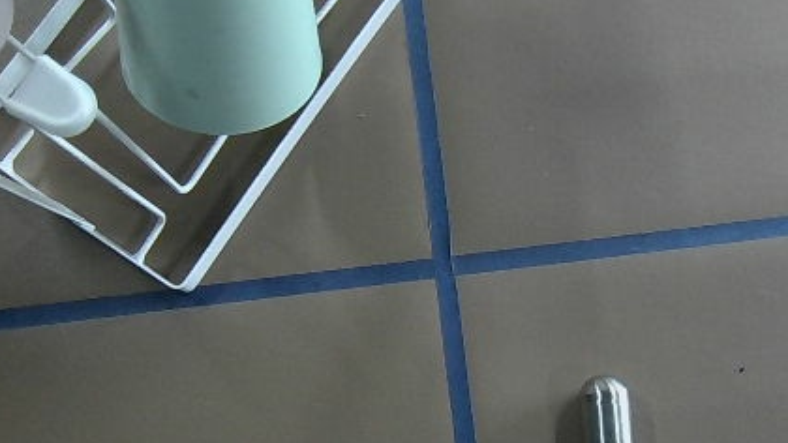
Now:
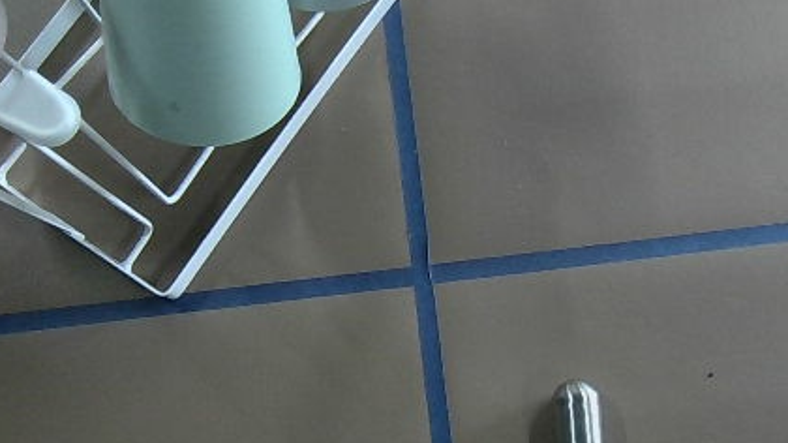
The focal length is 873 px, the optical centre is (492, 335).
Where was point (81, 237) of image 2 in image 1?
[91, 228]
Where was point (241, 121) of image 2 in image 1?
[259, 107]
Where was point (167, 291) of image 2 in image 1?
[182, 284]
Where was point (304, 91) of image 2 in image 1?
[323, 76]
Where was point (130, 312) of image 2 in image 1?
[142, 306]
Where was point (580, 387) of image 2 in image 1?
[609, 383]
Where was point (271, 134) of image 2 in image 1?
[288, 121]
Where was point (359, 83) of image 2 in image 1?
[377, 67]
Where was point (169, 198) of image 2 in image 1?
[183, 187]
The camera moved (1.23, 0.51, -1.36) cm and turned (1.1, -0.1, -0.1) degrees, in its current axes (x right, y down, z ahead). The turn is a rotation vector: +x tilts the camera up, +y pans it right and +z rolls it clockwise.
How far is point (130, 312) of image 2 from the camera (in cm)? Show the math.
Same point in image 1: (142, 306)
Lens distortion: small
Without the rotation = (142, 306) rotated by (-1.1, 0.1, 0.1) degrees = (144, 322)
Parallax in x = 144 - 130 = 14 px
Pixels from centre = 144 - 492 = -348 px
Depth = (focal length * move right - pixels from centre * move ahead) / parallax = (873 * 1.23 - (-348) * (-1.36)) / 14 = (1073.79 - 473.28) / 14 = 600.51 / 14 = 42.9 cm
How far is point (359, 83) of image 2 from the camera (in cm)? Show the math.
Same point in image 1: (377, 67)
Lens distortion: small
Without the rotation = (377, 67) rotated by (-1.1, 0.1, 0.1) degrees = (380, 85)
Parallax in x = 380 - 359 = 21 px
Pixels from centre = 380 - 492 = -112 px
Depth = (focal length * move right - pixels from centre * move ahead) / parallax = (873 * 1.23 - (-112) * (-1.36)) / 21 = (1073.79 - 152.32) / 21 = 921.47 / 21 = 43.9 cm
